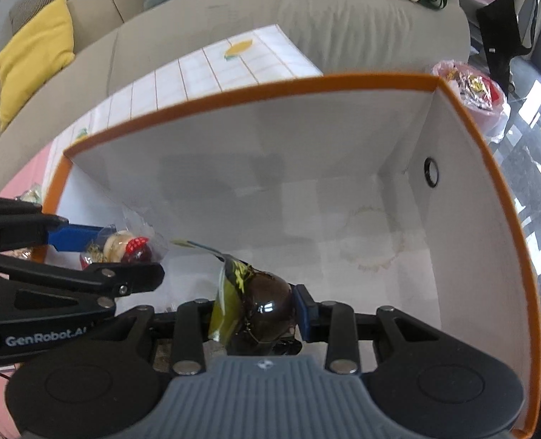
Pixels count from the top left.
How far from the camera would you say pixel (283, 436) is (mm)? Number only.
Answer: 34
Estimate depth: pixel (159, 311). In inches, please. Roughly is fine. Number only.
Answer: 9
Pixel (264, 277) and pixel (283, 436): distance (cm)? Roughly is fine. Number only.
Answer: 7
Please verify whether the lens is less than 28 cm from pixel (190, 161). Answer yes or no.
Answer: Yes.
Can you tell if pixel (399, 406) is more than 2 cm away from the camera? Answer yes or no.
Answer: Yes.
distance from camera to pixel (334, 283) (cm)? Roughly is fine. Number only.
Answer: 20
